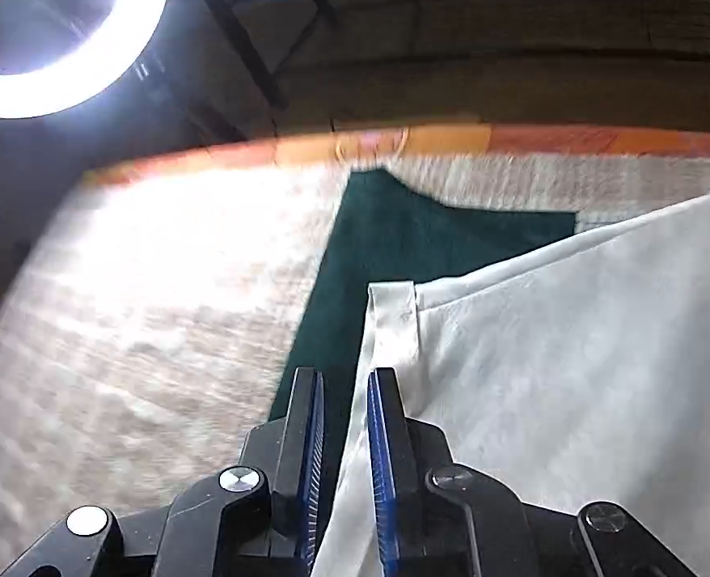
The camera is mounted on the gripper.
Q: Would the surface at (197, 381) be more than 400 mm from the camera in this shot?
A: No
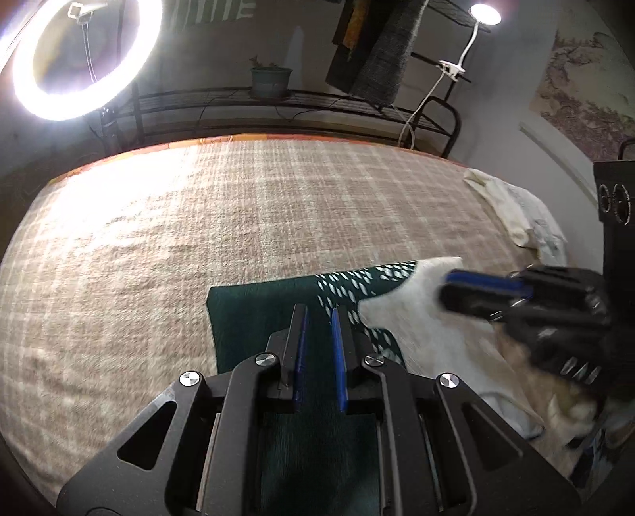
Q: Would the surface at (432, 142) be more than 3000 mm from the camera in this shot?
A: No
